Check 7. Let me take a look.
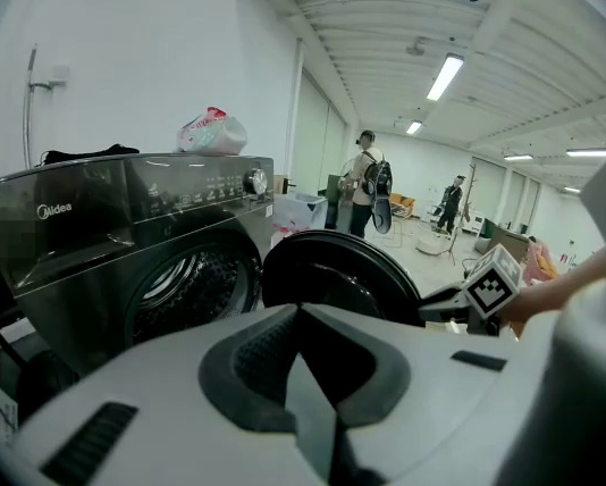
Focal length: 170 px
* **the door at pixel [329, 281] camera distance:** 38.2 cm
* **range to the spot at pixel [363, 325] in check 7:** 8.1 cm
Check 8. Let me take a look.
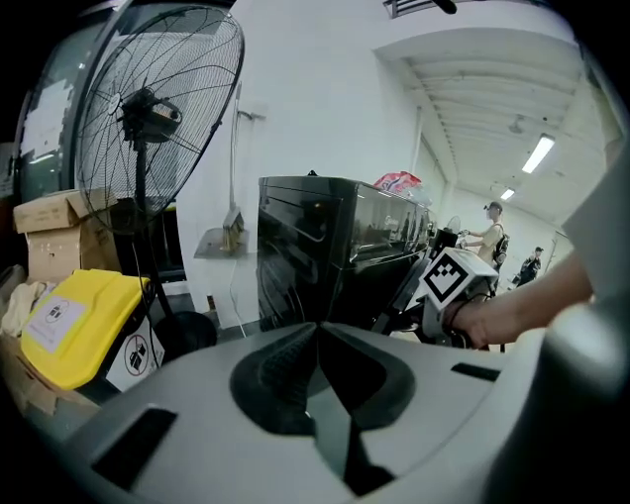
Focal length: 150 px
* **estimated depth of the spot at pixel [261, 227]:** 54.3 cm
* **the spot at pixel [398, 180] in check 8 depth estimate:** 49.3 cm
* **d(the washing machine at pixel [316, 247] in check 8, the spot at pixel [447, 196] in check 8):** 567.6 cm
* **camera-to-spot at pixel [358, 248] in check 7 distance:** 34.1 cm
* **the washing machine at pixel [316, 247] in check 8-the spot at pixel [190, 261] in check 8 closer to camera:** The washing machine at pixel [316, 247] in check 8
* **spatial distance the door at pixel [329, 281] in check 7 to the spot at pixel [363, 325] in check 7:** 30.6 cm
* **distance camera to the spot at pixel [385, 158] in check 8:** 127.2 cm
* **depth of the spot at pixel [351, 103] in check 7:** 338.4 cm
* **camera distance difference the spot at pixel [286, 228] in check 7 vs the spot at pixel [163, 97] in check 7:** 100.5 cm
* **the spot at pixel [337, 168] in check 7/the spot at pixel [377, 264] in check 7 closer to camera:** The spot at pixel [377, 264] in check 7
